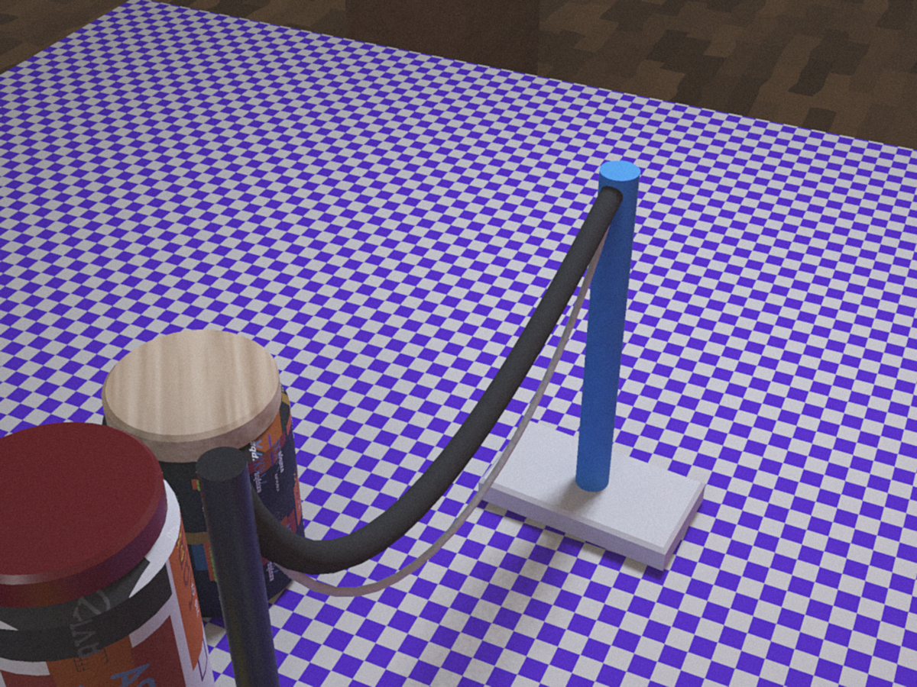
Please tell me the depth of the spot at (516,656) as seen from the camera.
approximately 53.8 centimetres
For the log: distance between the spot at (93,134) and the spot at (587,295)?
approximately 41.3 centimetres
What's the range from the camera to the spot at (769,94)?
approximately 254.4 centimetres
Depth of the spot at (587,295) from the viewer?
approximately 75.5 centimetres
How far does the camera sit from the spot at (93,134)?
approximately 92.2 centimetres
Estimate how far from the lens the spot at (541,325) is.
approximately 46.4 centimetres
